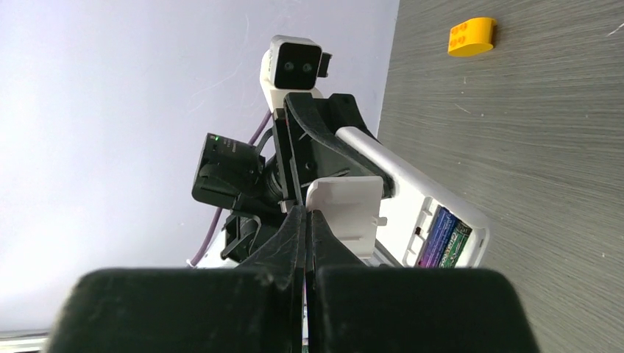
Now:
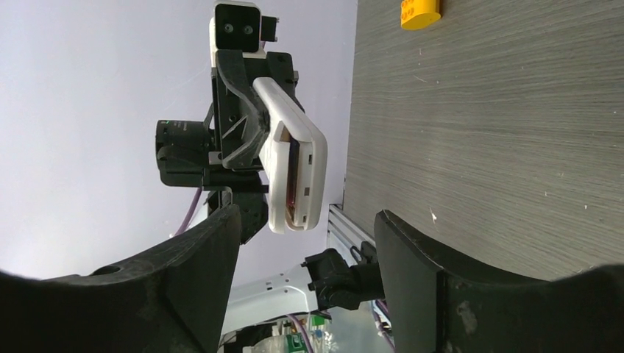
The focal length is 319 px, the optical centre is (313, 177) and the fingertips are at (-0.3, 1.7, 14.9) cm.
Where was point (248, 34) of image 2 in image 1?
[306, 72]
